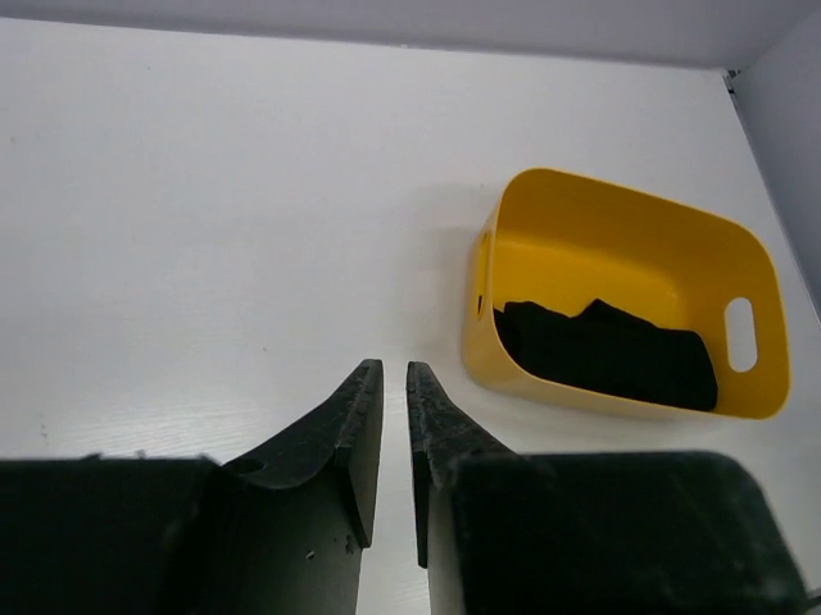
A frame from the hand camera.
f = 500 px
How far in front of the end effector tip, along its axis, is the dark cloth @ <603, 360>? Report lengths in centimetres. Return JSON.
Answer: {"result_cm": 20.4}
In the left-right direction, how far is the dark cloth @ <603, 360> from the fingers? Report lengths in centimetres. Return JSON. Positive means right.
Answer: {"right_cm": 20.1}
